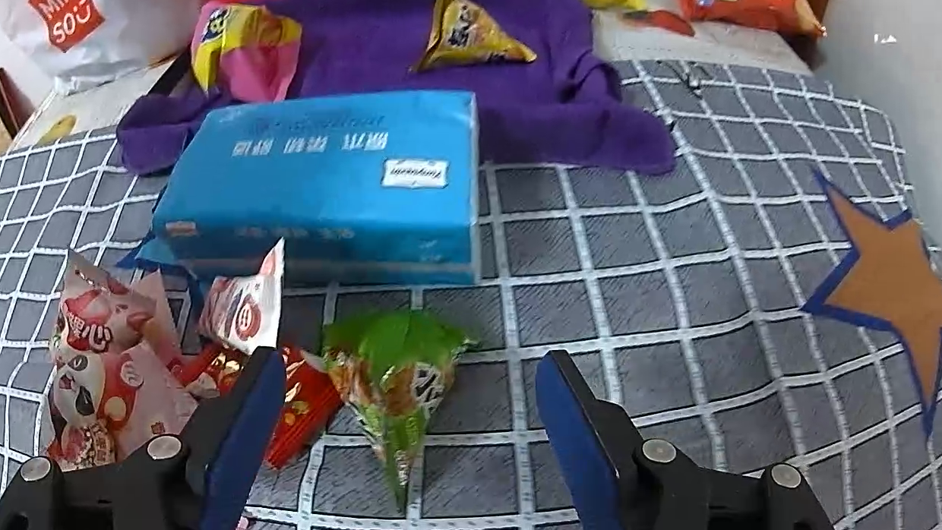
The width across the blue tissue pack works out to 93mm.
Measured from the camera, the farther of the purple towel and the blue tissue pack is the purple towel.
distance from the blue tissue pack at (324, 181) to the green snack at (401, 372) is roughly 90mm
